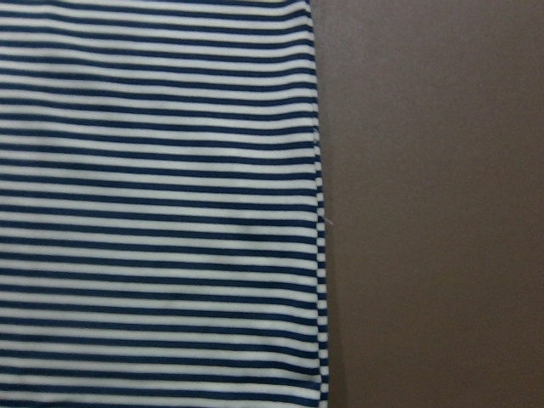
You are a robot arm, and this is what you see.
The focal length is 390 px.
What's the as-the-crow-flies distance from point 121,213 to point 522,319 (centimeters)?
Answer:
It comes to 17.9 centimetres.
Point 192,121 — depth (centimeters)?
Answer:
Roughly 17.5 centimetres.
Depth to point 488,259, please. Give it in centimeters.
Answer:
The camera is 17.2 centimetres from point 488,259.
